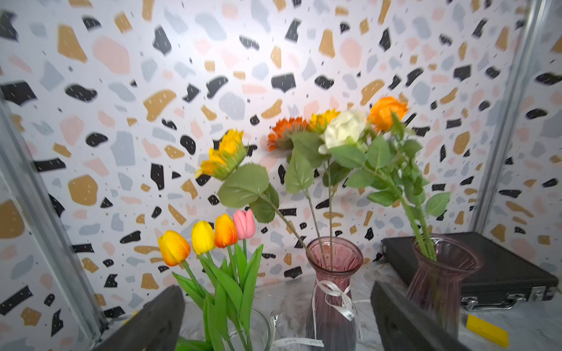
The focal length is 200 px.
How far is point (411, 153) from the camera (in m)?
0.349
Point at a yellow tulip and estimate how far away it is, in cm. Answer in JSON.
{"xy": [202, 232], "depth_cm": 27.4}
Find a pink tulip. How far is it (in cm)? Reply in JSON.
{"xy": [243, 217], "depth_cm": 29.1}
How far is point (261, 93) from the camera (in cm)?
43.4
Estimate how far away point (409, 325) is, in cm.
6.9
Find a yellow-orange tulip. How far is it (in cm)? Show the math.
Location: (174, 246)
Edges: (161, 236), (184, 260)
Size in the image = sqrt((184 - 161)**2 + (260 - 236)**2) = 33 px
Physical size ~ 4.1 cm
Depth = focal length * physical size / size in the image = 200 * 4.1 / 33 = 24.8 cm
